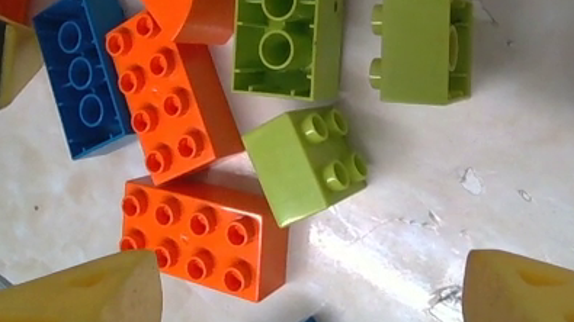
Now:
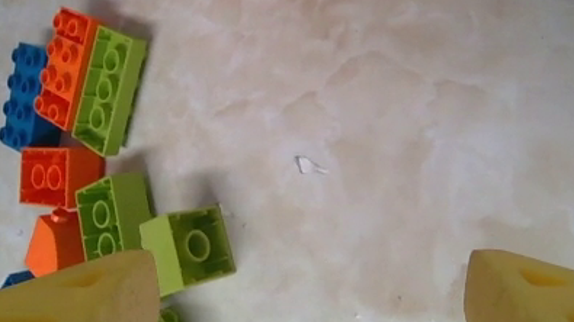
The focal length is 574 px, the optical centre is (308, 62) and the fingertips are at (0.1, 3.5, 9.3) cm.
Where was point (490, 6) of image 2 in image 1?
out of view
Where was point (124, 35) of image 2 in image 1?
out of view
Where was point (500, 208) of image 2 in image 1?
out of view
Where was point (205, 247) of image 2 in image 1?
[455, 53]
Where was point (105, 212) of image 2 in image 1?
out of view
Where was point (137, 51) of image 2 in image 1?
out of view
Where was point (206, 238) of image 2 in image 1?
[456, 40]
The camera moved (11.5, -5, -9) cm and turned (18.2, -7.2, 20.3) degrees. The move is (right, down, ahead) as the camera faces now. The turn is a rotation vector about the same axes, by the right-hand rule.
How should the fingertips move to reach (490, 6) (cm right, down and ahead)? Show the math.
Same point in image 1: out of view, so can't triangulate
Depth by eye ~ 19.8 cm
Right of the camera = (x - centre x) * depth / focal length = (490 - 308) * 19.8 / 574 = 6.3 cm
Down from the camera = (y - centre y) * depth / focal length = (6 - 62) * 19.8 / 574 = -1.9 cm
From the fingertips = (right, down, depth) - fingertips = (6.3, -1.9, 19.8) - (0.1, 3.5, 9.3) = (6.2, -5.4, 10.5) cm
Between the fingers? no
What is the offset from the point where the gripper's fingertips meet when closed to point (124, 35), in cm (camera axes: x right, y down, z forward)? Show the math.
Same point in image 1: out of view, so can't triangulate
Depth by eye ~ 29.5 cm
Right of the camera = (x - centre x) * depth / focal length = (124 - 308) * 29.5 / 574 = -9.5 cm
Down from the camera = (y - centre y) * depth / focal length = (35 - 62) * 29.5 / 574 = -1.4 cm
From the fingertips = (right, down, depth) - fingertips = (-9.5, -1.4, 29.5) - (0.1, 3.5, 9.3) = (-9.6, -4.9, 20.2) cm
Between the fingers? no
